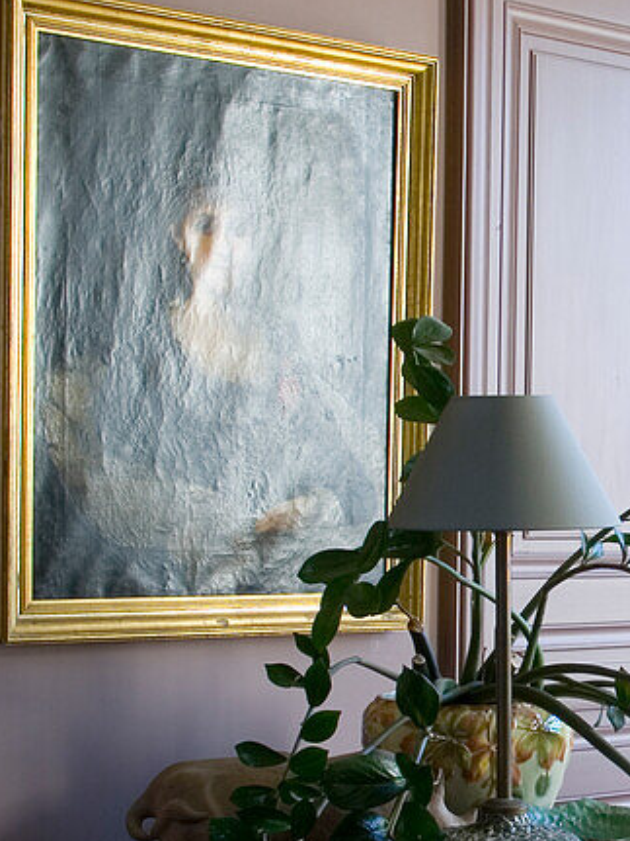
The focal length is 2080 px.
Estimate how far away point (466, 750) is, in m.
2.840
